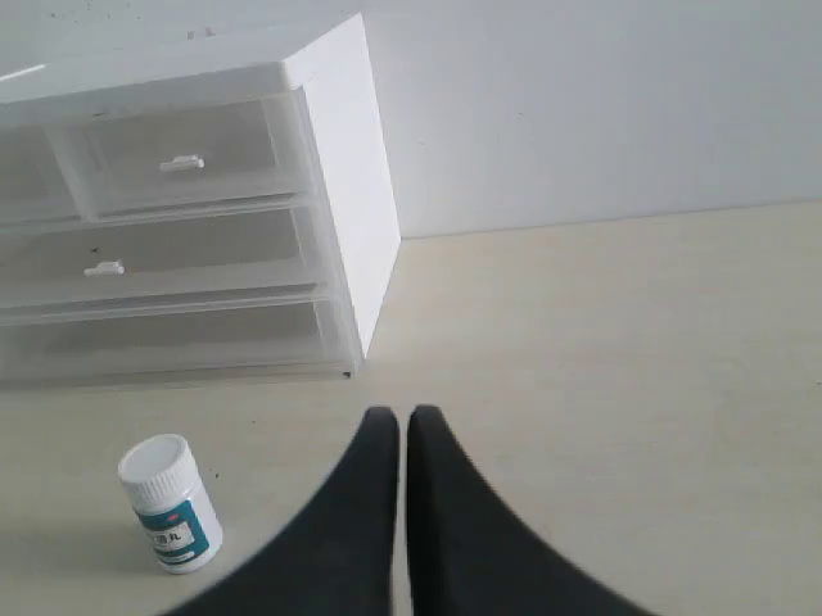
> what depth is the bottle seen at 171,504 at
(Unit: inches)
13.1
